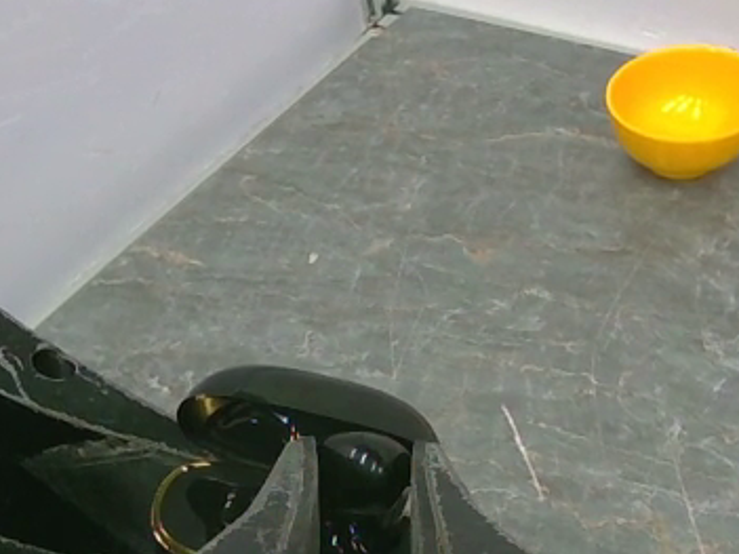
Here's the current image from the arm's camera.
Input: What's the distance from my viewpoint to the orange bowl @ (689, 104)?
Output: Around 24.4 inches.
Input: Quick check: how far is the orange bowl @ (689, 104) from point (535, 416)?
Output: Around 11.1 inches.
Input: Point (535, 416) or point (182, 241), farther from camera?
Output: Point (182, 241).
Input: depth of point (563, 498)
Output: Around 17.8 inches.
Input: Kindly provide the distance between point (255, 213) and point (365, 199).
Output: Around 3.6 inches.
